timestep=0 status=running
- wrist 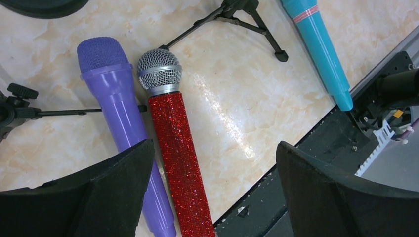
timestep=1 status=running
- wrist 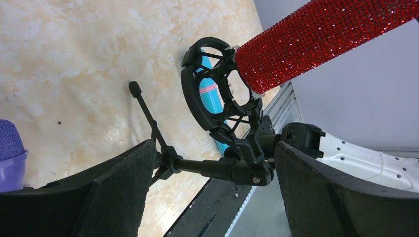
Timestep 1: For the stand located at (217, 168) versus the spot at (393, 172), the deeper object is the spot at (393, 172).
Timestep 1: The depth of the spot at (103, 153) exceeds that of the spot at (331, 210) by 19.7 centimetres.
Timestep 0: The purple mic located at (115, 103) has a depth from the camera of 20.6 centimetres.
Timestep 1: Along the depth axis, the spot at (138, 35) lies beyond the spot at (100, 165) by 22.0 centimetres.
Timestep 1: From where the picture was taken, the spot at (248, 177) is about 19.1 centimetres away.
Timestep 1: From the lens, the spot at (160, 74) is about 34.3 centimetres away.
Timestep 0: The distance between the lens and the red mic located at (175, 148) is 24.0 centimetres.
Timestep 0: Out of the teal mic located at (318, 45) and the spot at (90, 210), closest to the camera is the spot at (90, 210).
